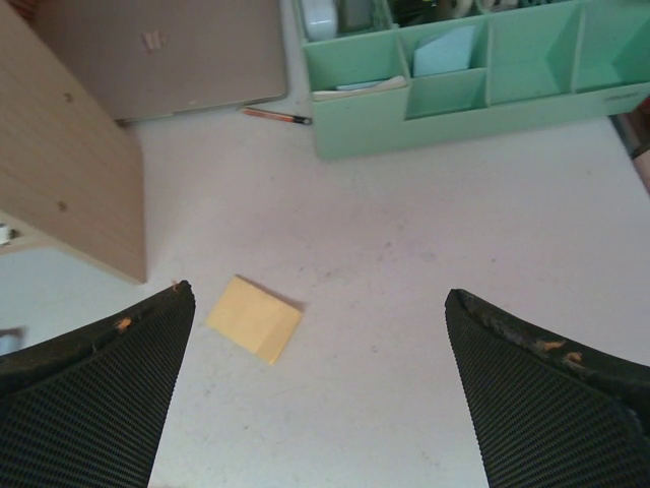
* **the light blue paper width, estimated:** 3.5 cm
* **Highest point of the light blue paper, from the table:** 8.3 cm
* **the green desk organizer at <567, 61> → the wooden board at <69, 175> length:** 43.6 cm
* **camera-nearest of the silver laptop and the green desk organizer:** The green desk organizer
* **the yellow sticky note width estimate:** 5.0 cm
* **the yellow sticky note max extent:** 7.2 cm
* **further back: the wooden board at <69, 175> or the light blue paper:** The light blue paper
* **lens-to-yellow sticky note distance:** 35.7 cm
